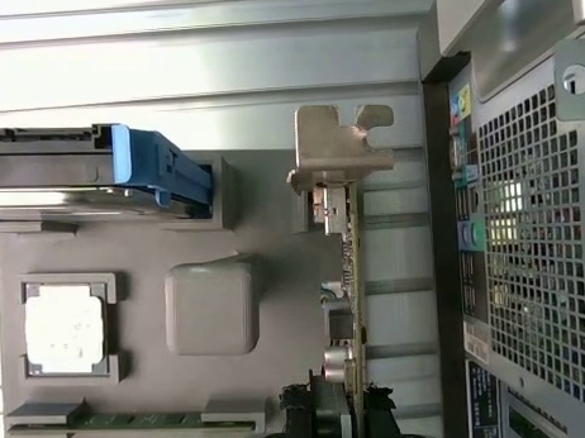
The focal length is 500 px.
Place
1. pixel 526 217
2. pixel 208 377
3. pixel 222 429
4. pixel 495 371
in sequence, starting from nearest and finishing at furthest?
1. pixel 526 217
2. pixel 495 371
3. pixel 222 429
4. pixel 208 377

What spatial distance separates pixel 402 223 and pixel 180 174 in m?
0.155

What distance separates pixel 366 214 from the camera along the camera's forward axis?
30.3 centimetres

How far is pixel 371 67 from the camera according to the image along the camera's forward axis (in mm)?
303

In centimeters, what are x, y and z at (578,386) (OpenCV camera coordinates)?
(9.9, 5.8, 16.3)

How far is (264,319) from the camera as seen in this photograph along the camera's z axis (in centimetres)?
29.6

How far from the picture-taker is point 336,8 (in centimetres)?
30.5

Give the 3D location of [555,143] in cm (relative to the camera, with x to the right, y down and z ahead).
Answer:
(9.3, -2.7, 17.5)

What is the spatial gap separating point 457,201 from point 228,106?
5.73 inches

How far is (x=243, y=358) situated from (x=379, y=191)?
130 millimetres

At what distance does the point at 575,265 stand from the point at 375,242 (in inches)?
5.77

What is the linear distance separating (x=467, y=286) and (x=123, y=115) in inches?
8.86

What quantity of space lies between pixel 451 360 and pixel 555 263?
0.124 meters

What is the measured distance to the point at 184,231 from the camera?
0.970 ft

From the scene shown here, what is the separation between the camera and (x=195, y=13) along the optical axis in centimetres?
30.7

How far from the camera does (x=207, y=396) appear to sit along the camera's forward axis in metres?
0.294

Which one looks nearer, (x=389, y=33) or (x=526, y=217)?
(x=526, y=217)

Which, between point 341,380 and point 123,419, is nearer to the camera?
point 341,380

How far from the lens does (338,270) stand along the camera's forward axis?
0.297m

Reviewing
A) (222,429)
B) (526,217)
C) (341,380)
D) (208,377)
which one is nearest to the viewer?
(341,380)

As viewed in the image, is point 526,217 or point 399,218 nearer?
point 526,217

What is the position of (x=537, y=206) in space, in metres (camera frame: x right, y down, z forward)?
(0.094, -0.005, 0.188)

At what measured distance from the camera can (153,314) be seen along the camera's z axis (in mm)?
297
